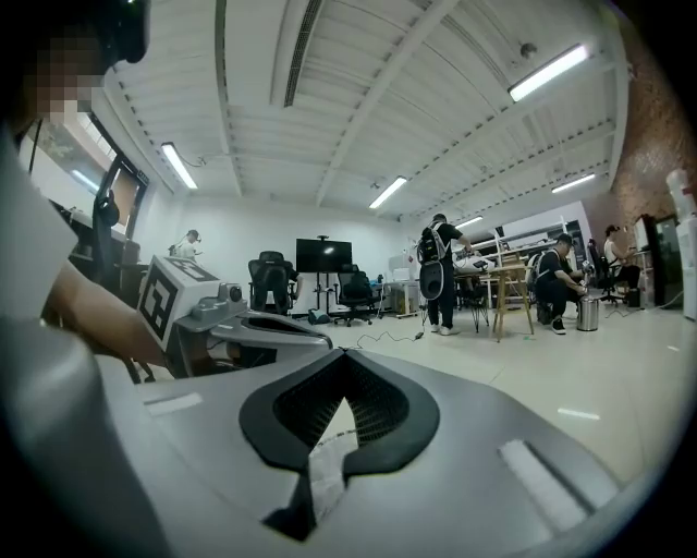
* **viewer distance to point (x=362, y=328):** 2.50 m.
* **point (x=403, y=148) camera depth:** 2.36 m.
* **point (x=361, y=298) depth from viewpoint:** 3.22 m.
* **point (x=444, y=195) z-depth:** 3.70 m.
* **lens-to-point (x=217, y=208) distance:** 3.00 m.
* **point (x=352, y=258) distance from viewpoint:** 3.74 m.
